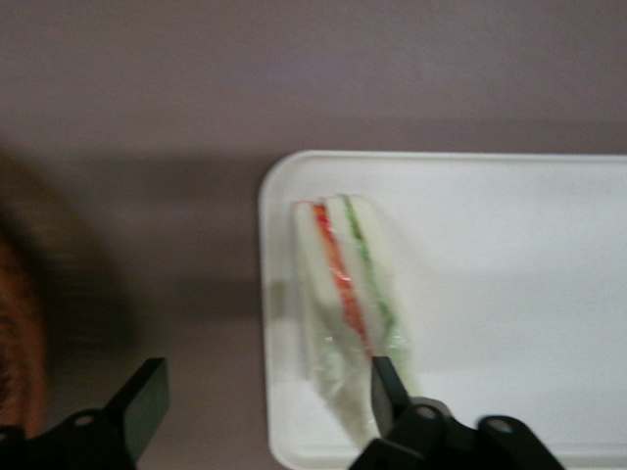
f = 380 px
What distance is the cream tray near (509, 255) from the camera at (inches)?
10.5 in.
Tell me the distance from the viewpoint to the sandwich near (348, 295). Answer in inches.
9.1 in.
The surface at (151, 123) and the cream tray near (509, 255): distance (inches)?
10.1 in.
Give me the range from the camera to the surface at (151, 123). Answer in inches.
9.3 in.
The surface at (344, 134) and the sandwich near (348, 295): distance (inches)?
4.0 in.
